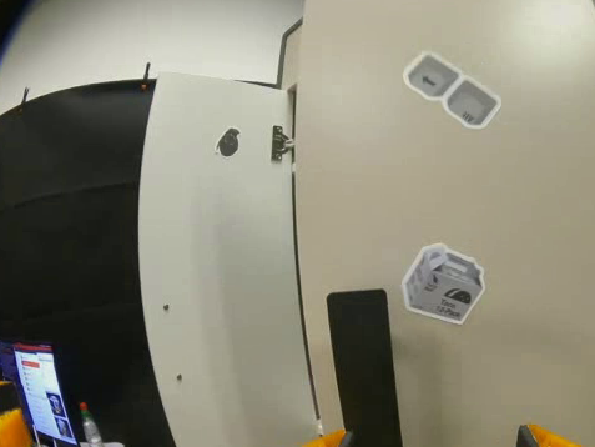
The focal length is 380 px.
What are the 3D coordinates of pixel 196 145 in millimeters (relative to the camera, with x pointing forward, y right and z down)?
(531, -158, -136)

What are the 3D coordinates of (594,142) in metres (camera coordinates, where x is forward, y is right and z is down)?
(0.215, 0.211, -0.086)

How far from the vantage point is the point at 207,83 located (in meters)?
0.56

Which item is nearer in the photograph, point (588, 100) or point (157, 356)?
point (588, 100)

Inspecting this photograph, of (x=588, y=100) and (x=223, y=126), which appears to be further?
(x=223, y=126)

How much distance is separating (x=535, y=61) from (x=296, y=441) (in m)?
0.64

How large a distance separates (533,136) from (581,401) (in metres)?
0.23

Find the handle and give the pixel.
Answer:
(369,400)

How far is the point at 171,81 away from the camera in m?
0.52

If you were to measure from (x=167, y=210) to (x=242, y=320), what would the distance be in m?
0.21

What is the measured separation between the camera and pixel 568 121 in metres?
0.23

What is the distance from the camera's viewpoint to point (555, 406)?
195 millimetres

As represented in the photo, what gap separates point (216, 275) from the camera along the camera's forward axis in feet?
1.69

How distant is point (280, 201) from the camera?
0.60 m

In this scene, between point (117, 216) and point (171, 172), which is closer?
point (171, 172)

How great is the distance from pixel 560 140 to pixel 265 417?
1.782 ft

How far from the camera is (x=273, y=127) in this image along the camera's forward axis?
2.012ft

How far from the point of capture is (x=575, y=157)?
8.66 inches
